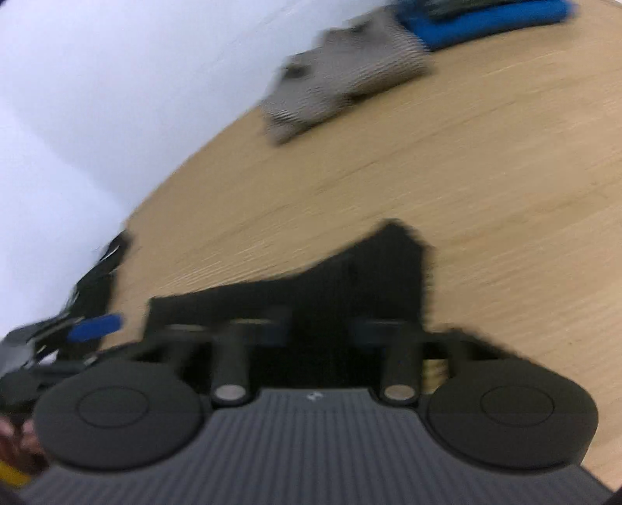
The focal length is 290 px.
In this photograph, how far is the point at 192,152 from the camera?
0.65 meters

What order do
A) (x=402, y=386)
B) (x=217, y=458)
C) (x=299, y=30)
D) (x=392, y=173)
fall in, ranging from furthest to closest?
(x=299, y=30) → (x=392, y=173) → (x=402, y=386) → (x=217, y=458)

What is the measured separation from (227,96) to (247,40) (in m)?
0.14

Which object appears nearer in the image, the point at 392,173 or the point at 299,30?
the point at 392,173

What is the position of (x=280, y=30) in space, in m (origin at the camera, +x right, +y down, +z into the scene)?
(-0.072, -0.470, 0.423)

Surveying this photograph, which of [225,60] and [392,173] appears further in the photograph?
[225,60]

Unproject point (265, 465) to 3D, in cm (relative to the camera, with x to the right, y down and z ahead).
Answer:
(-0.9, 3.5, 4.2)

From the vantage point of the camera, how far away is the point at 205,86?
51.7cm

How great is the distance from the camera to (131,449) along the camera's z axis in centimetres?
4.0

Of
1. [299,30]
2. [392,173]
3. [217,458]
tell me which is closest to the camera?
[217,458]

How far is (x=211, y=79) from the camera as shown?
505 millimetres

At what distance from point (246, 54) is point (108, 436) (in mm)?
646

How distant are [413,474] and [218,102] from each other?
701mm

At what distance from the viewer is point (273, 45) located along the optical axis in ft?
1.48

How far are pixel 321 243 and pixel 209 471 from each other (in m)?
0.21

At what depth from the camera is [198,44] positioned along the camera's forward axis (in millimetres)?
434

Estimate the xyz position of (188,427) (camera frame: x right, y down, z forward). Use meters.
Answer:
(-0.026, 0.032, 0.048)

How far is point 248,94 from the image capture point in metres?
0.54

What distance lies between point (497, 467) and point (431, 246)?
155mm

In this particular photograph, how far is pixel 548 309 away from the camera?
0.368ft

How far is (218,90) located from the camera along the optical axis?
0.53m

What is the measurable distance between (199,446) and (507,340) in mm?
140

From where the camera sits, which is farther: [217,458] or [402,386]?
[402,386]
